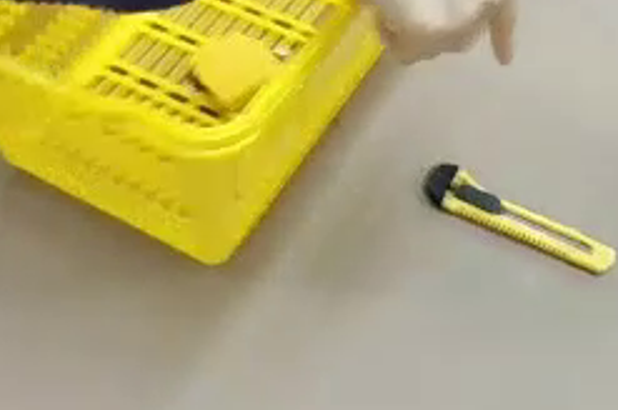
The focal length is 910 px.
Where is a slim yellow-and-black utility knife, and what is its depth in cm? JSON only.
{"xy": [456, 193], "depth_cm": 63.3}
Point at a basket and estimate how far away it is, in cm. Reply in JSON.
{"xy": [88, 101], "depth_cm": 41.5}
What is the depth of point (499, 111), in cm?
68.4
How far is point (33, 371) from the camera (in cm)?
55.1
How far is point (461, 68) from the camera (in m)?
0.699
